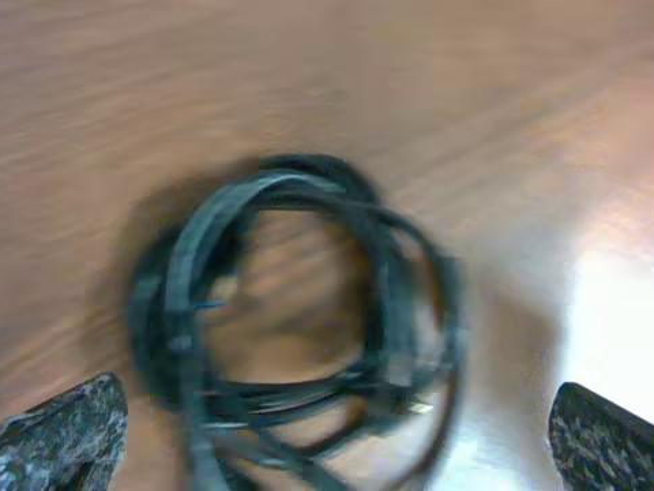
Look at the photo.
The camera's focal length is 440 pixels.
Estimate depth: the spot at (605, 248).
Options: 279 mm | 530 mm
279 mm
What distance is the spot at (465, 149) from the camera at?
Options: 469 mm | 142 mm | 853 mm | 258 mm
258 mm
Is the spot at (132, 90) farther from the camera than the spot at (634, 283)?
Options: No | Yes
No
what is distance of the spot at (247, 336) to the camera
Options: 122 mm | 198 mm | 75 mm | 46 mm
198 mm
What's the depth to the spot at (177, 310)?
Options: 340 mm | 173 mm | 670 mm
173 mm
